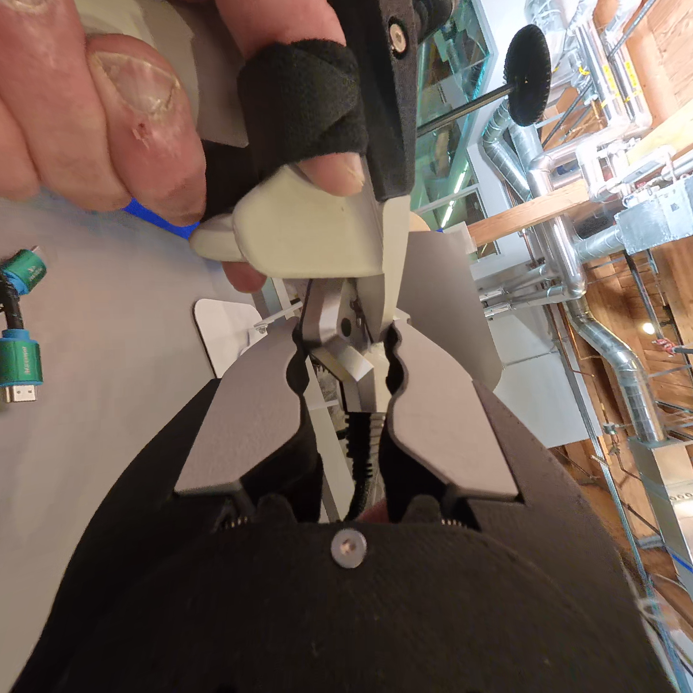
Prompt: How much further away from here is the surface at (526, 312) than the surface at (432, 284)?
Response: 3.83 m

Prompt: Is the surface at (692, 613) nearer to the point the photo was taken from than the surface at (602, 17)? Reply YES or NO.
Response: NO

Prompt: Depth of the surface at (417, 162) from the viewer?
Response: 4.58 m

Prompt: Compare the surface at (247, 302) with the surface at (174, 124): which one is closer to the camera?
Response: the surface at (174, 124)

Prompt: What's the straight distance from the surface at (526, 312) over to the surface at (602, 17)?
Response: 2.96 m

Prompt: Checking: how far is the surface at (432, 284) from the surface at (417, 162)?
Response: 5.07 m

